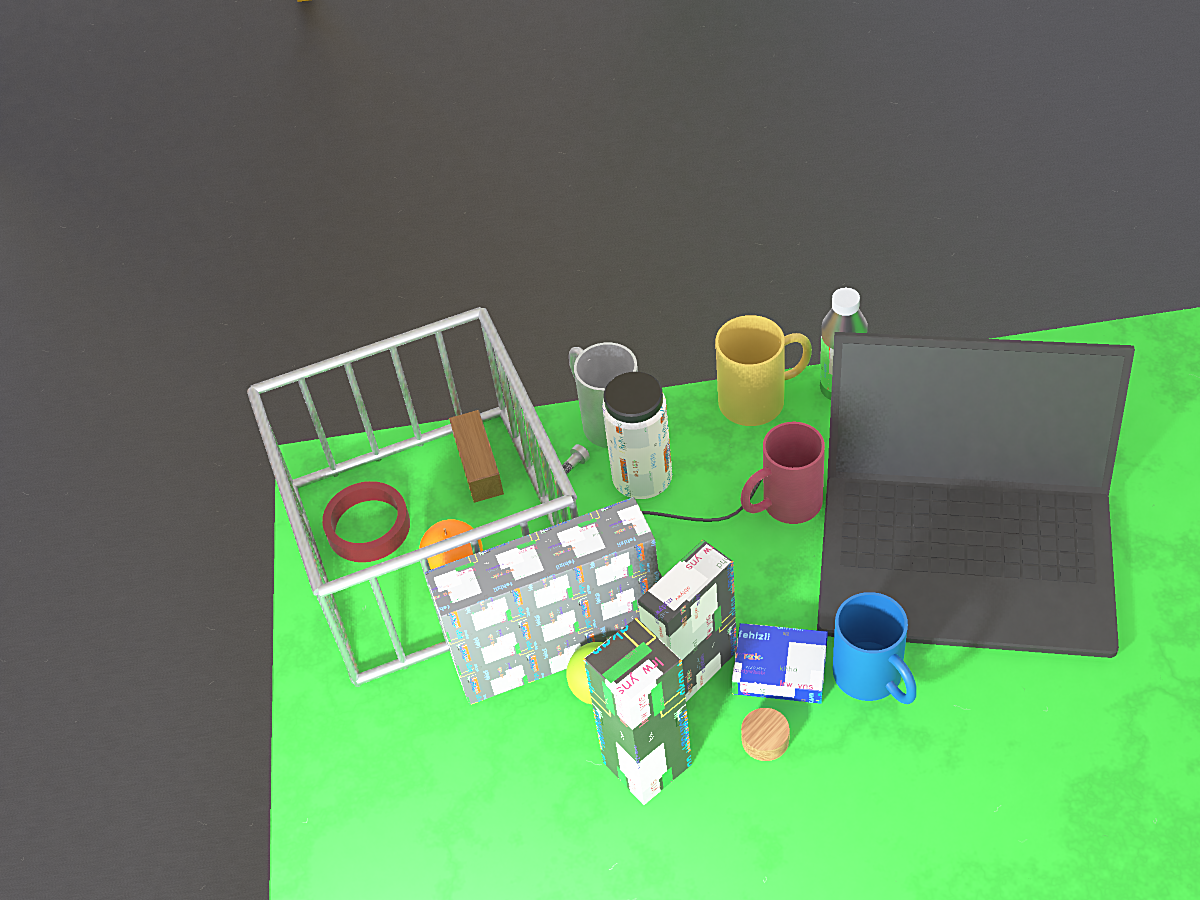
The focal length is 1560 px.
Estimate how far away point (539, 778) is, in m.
1.560
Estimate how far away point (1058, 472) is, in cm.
168.9
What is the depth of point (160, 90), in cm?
352.5
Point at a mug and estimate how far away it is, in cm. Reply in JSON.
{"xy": [787, 484], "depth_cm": 166.8}
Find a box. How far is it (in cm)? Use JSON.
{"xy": [639, 709], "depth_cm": 139.5}
